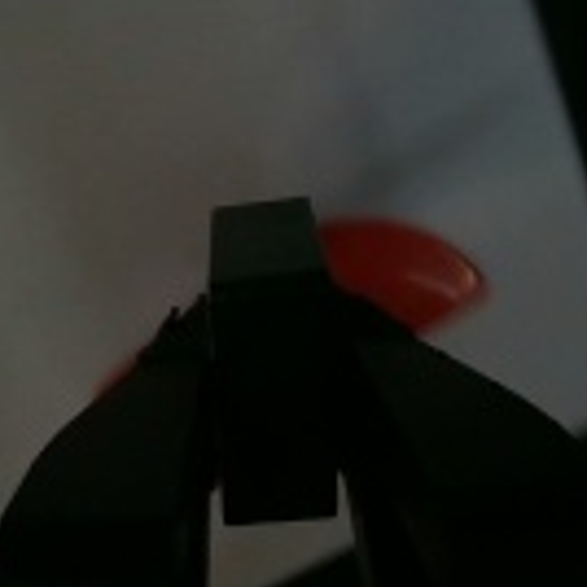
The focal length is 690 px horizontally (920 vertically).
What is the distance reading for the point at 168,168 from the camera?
187 mm

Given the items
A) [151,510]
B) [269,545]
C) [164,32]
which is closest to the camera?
[151,510]

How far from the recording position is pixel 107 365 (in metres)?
0.209

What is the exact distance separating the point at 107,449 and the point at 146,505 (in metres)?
0.012

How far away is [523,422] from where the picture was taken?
90 millimetres

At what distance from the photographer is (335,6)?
171 mm

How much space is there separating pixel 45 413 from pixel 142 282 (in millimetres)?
50

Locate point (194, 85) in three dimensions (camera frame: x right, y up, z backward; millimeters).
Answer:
(-26, 41, -179)

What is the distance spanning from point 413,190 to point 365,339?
0.077m

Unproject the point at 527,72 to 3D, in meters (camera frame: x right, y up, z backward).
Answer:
(0.059, 0.042, -0.176)

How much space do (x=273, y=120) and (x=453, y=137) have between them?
1.85 inches

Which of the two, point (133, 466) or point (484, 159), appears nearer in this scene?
point (133, 466)

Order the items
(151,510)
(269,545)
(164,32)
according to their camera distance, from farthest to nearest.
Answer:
(269,545), (164,32), (151,510)

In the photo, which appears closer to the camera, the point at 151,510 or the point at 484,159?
the point at 151,510

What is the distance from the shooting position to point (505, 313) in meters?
0.198

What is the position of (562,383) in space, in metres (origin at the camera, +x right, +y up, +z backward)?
(0.077, -0.019, -0.205)

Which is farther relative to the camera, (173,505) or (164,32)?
(164,32)

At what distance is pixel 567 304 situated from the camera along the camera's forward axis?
0.197 meters

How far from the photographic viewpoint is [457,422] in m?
0.091

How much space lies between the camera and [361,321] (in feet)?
0.405

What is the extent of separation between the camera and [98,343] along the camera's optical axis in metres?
0.207

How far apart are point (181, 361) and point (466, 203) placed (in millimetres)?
104

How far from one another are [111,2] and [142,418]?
11.0 cm
